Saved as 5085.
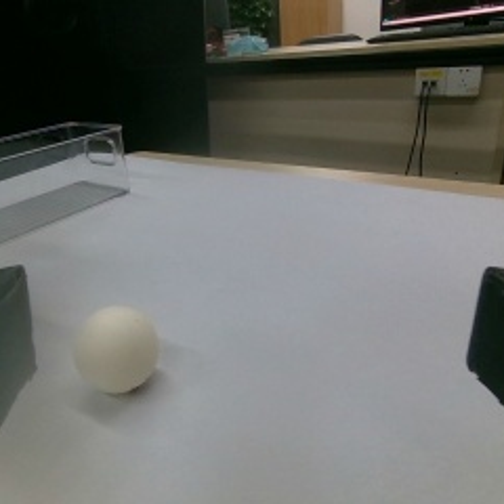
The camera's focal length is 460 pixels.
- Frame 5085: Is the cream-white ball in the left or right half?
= left
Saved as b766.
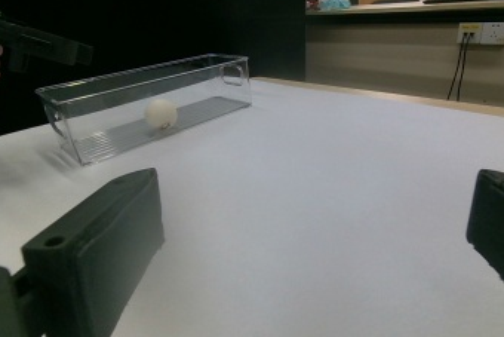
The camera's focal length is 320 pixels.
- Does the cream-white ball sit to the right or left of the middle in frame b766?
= left
